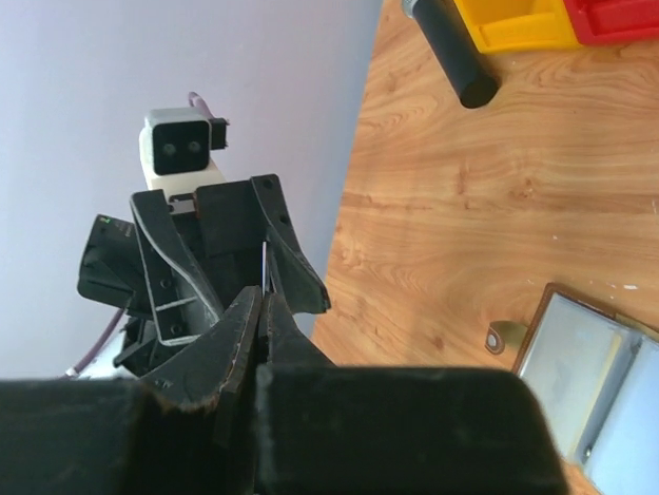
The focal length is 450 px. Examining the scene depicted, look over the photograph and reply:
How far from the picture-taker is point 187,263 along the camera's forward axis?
0.25m

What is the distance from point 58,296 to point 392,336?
0.54m

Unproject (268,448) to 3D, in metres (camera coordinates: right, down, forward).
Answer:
(-0.004, 0.014, 0.030)

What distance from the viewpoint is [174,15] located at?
71.1 cm

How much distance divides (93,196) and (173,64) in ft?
0.84

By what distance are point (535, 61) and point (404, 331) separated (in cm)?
30.2

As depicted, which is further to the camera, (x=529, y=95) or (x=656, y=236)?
(x=529, y=95)

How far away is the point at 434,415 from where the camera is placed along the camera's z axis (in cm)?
3.3

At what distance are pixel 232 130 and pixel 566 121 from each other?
53.5cm

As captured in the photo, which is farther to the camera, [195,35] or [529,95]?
[195,35]

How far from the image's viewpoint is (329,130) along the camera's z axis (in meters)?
0.81

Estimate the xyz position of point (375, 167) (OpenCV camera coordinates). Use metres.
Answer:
(0.067, -0.119, 0.679)

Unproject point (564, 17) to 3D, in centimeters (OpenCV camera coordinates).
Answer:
(16.4, -16.1, 33.2)

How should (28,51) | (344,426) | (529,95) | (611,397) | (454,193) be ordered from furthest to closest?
(28,51)
(454,193)
(529,95)
(611,397)
(344,426)

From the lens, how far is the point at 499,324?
1.238 ft

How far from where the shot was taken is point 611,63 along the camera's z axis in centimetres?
34.8

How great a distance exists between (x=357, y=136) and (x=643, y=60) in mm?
470

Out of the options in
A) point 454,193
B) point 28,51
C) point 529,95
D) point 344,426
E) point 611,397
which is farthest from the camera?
point 28,51

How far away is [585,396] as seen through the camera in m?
0.31

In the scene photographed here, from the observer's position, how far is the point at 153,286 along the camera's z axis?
273 millimetres

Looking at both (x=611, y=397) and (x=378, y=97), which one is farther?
(x=378, y=97)

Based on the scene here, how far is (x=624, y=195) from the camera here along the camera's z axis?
321 mm

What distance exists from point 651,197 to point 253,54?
636 mm
